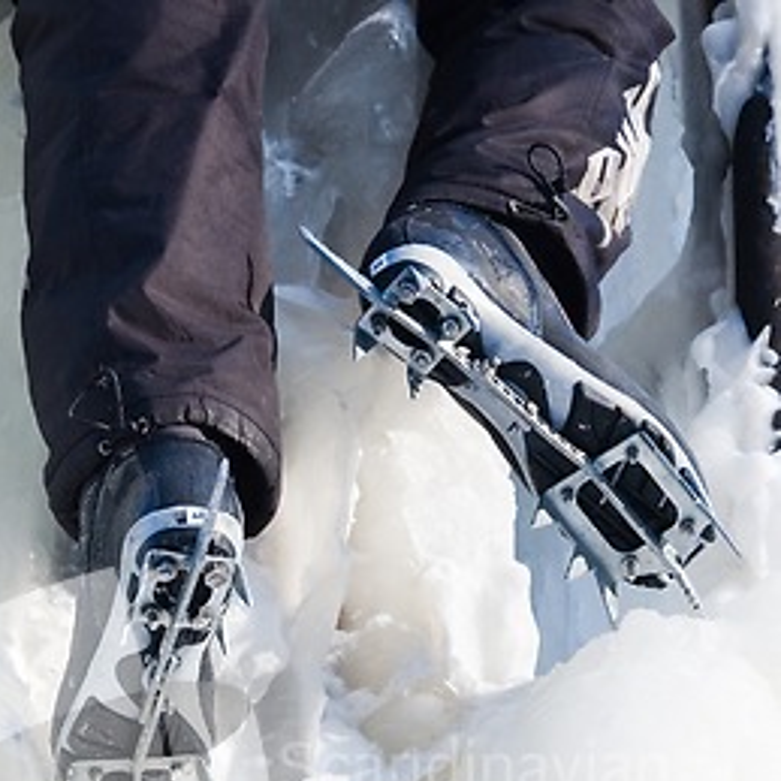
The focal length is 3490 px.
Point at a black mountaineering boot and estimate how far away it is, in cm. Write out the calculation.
Pixel: (535, 390)
Opposite edges: (387, 224), (695, 604)
Apparent size = √((695 − 387)² + (604 − 224)²) = 489 px
True size ≈ 27.0 cm
Distance = focal length × true size ÷ apparent size = 3490 × 27.0 ÷ 489 = 192.7 cm
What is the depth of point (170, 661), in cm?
183.8
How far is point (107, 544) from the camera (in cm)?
187.7
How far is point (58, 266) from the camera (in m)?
1.956
